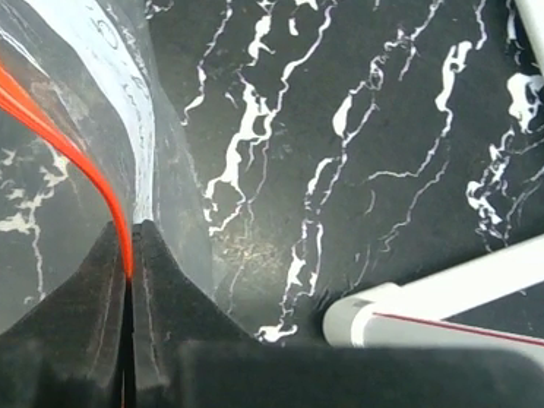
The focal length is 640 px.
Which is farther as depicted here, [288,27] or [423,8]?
[423,8]

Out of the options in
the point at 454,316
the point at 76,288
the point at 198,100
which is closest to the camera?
the point at 76,288

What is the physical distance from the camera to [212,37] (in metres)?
0.387

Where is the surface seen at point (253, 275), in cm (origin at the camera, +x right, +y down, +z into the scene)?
(-1.3, 4.2, 38.8)

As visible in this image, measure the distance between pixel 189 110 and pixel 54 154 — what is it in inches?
3.35

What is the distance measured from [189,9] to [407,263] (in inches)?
8.17

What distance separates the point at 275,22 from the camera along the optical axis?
402 millimetres

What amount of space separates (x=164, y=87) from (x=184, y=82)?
1.3 centimetres

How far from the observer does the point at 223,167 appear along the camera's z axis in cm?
38.5

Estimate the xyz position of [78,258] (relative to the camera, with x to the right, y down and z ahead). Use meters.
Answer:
(-0.110, 0.031, 0.352)

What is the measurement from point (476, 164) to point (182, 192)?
7.68 inches

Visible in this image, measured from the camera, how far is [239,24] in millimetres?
394

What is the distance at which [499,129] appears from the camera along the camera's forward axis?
45.1 centimetres

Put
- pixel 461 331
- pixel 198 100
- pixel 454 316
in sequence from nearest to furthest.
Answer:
1. pixel 461 331
2. pixel 198 100
3. pixel 454 316

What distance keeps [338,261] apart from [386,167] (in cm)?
6.7

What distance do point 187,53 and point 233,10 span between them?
4.1 centimetres

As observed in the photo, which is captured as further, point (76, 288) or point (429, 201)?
point (429, 201)

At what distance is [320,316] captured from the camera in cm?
40.0

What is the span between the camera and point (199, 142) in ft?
1.248

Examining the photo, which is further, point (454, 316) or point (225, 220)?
point (454, 316)

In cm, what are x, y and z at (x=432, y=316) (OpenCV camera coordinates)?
(8.8, 6.3, 39.6)

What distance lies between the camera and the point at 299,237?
15.70 inches

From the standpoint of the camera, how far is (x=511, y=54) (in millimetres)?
458
